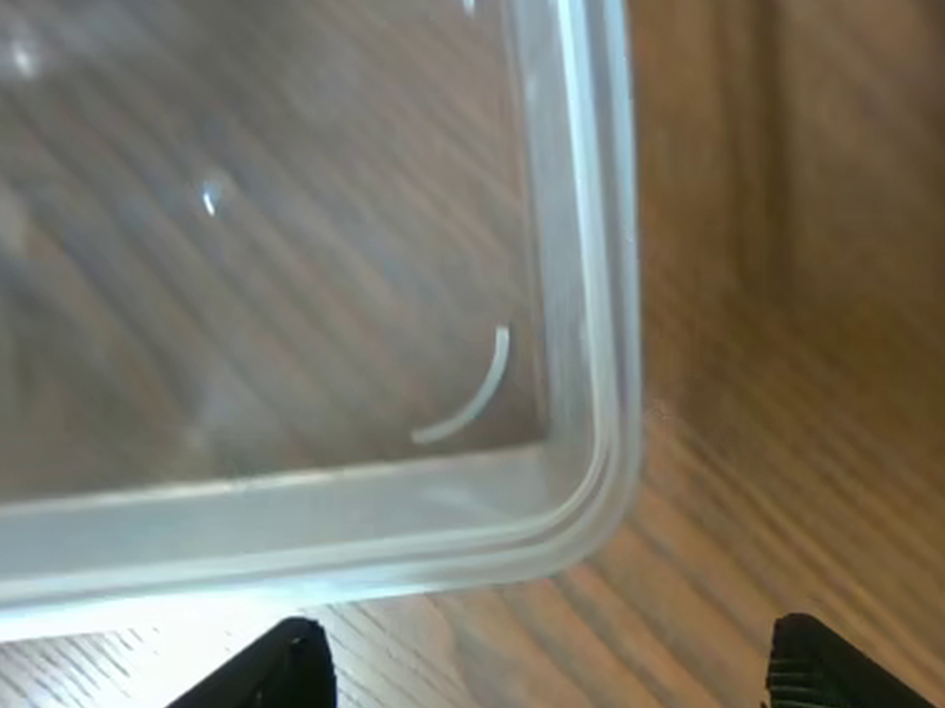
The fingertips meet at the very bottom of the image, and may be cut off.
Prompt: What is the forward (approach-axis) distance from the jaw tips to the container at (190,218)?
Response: 14.7 centimetres.

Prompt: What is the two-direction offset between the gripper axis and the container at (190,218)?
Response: Left by 9.5 centimetres and up by 2.1 centimetres.

